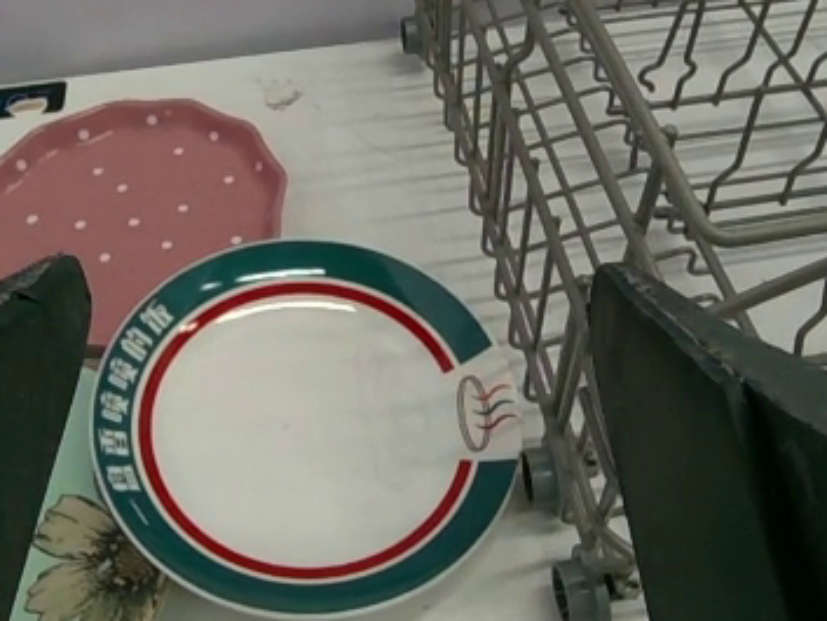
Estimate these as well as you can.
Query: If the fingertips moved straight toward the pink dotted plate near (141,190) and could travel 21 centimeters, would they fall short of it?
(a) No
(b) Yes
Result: b
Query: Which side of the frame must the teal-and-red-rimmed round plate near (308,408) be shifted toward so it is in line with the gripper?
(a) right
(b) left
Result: a
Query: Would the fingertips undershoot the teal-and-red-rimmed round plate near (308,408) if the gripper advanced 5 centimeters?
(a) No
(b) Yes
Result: b
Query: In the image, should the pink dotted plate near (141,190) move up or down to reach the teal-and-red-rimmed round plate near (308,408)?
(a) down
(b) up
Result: a
